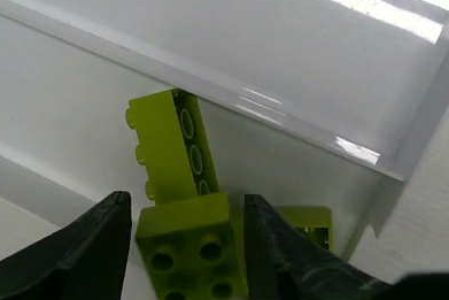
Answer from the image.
Query: What lateral correction lines the TCP up with the lime green lego at pixel (195, 257) in millimetres?
Result: right: 3 mm
